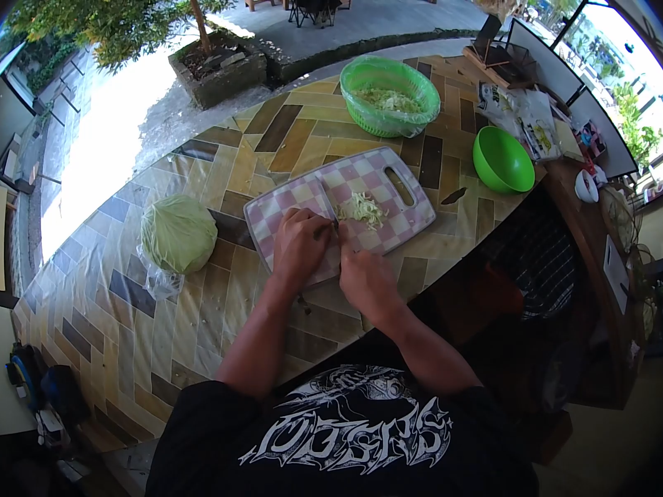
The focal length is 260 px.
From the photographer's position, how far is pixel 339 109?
0.582 m

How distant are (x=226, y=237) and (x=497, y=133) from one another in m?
0.713

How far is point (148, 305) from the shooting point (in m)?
0.424

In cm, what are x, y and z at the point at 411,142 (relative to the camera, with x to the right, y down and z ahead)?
(19.9, -26.0, 57.1)

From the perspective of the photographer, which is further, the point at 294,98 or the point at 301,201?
the point at 294,98

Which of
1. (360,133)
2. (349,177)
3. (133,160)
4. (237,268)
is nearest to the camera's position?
(237,268)

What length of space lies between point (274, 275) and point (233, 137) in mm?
373

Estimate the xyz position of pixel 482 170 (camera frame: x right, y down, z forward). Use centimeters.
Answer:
(36.5, -18.4, 51.4)

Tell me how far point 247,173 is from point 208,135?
0.175 meters

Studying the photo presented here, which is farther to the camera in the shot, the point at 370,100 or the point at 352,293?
the point at 370,100

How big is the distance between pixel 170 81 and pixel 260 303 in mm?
2821

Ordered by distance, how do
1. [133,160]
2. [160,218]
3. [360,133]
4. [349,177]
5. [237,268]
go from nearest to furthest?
1. [160,218]
2. [237,268]
3. [349,177]
4. [360,133]
5. [133,160]

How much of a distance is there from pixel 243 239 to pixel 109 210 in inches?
16.71

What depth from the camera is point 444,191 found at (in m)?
0.540

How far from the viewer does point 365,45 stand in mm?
2112

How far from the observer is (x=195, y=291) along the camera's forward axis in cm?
44.4

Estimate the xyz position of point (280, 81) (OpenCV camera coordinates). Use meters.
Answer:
(-0.482, -1.601, 2.027)

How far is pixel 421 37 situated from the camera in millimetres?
2341

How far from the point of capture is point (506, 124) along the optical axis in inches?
23.46

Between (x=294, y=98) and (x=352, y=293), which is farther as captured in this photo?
(x=294, y=98)

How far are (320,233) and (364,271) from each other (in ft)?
0.364

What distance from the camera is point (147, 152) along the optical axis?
1665 millimetres

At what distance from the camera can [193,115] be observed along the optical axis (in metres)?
1.780
